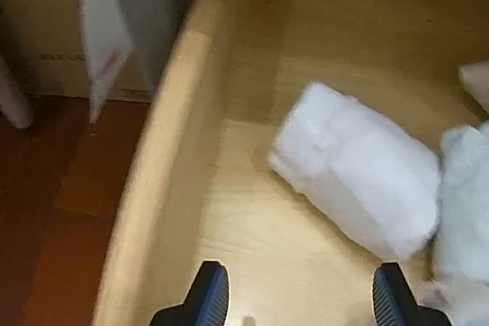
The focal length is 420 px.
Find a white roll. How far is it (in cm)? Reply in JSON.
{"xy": [354, 180], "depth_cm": 19.8}
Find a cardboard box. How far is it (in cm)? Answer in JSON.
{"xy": [31, 27], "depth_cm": 46.6}
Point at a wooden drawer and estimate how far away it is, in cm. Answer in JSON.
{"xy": [168, 132], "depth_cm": 16.6}
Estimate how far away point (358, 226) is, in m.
0.203
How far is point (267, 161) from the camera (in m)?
0.242
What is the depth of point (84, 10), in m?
0.195
